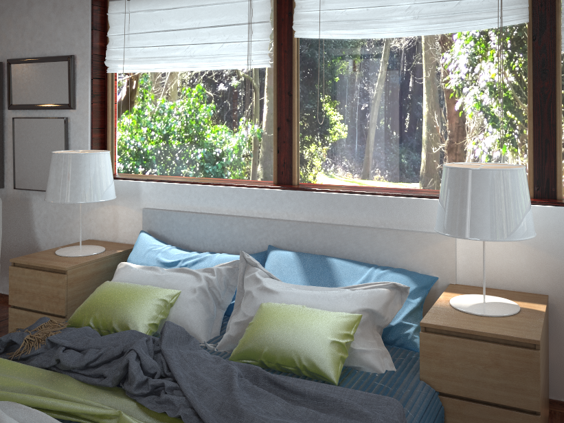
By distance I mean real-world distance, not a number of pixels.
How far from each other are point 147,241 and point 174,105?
865 mm

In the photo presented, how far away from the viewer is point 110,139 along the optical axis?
157 inches

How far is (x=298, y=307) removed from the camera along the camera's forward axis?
8.51 feet

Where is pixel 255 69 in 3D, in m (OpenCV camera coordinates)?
(-0.15, -0.83, 3.44)

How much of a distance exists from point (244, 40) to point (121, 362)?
78.5 inches

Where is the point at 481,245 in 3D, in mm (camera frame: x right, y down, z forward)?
(939, 156, 2886)

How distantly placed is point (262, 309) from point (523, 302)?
3.65 ft

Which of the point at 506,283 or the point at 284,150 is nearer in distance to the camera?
the point at 506,283

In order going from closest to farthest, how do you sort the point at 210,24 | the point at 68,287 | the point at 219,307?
the point at 219,307 < the point at 68,287 < the point at 210,24

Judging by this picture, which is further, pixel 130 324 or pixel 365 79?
pixel 365 79

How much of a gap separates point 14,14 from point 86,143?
1.14 m

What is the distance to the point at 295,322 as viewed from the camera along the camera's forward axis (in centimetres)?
250

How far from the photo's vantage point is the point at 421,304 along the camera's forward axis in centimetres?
286

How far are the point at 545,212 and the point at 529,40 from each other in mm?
800

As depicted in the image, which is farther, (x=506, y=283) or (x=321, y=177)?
(x=321, y=177)

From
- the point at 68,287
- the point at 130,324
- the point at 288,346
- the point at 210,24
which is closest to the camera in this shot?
the point at 288,346

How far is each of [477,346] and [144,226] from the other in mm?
2134

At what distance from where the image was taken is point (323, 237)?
321cm

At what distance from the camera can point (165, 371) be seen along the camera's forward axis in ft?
7.10

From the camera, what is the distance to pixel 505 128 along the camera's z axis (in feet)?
9.46

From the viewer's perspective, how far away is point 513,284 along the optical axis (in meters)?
2.85

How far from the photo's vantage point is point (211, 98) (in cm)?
360

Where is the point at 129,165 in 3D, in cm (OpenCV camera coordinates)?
(-100, -30, 395)
